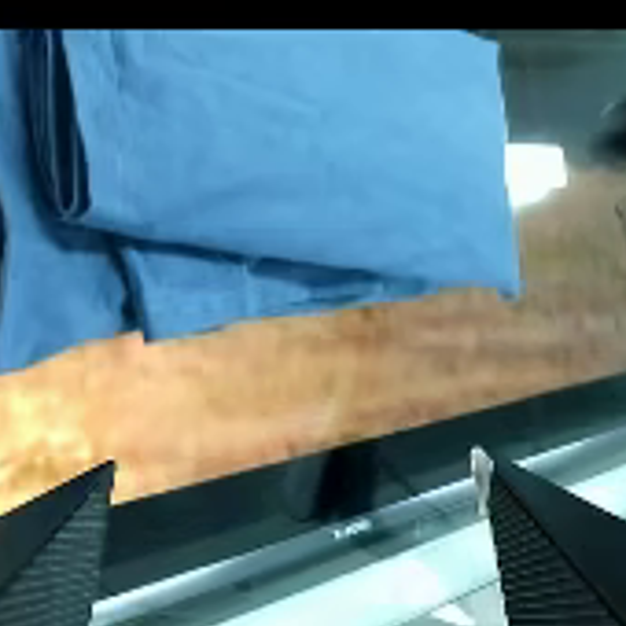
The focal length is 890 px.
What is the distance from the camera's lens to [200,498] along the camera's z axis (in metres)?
0.439

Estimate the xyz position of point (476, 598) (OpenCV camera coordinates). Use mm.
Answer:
(105, 184, 563)

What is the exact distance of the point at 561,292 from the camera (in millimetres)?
649

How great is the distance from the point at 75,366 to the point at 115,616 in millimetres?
119

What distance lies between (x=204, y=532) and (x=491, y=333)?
25.3cm

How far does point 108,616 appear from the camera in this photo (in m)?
0.401

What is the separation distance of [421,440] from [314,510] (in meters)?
0.093

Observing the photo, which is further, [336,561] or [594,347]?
[594,347]

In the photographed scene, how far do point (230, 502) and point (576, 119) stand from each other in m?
0.394

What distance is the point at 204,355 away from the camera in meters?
0.444

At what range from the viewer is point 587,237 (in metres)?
0.675

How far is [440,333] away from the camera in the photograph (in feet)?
1.844

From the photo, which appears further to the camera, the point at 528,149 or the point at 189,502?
the point at 528,149

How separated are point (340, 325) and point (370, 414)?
5.7cm

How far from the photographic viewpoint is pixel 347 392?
0.510 meters

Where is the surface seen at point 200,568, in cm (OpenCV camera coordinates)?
(-5.6, 12.9, 43.8)

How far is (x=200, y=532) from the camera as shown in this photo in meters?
0.439

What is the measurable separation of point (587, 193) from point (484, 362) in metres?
0.174

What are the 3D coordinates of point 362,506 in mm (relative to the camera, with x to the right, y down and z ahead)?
(29, 113, 512)

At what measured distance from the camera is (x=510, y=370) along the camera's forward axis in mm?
608
